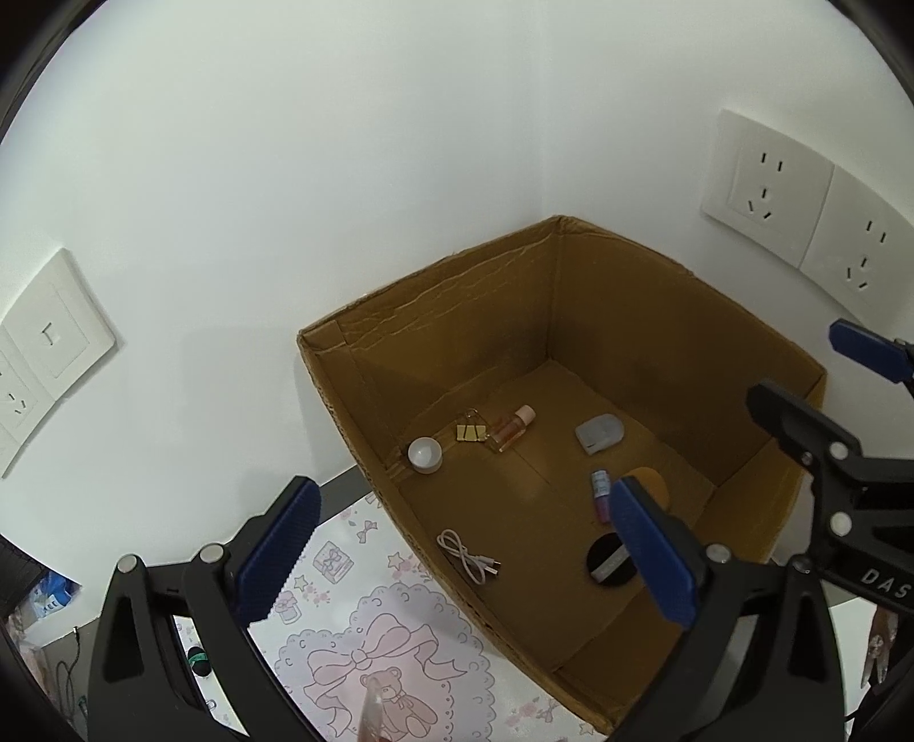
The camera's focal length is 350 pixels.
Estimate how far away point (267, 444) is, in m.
0.303
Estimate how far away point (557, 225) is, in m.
0.317
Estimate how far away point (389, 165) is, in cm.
22.0
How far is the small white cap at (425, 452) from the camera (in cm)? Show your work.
Real span ≈ 3.9 cm
Endpoints: (425, 437), (425, 474)
Span in the image = 474 - 437 = 37 px
Depth = focal length · real span / span in the image = 350 · 3.9 / 37 = 36.9 cm
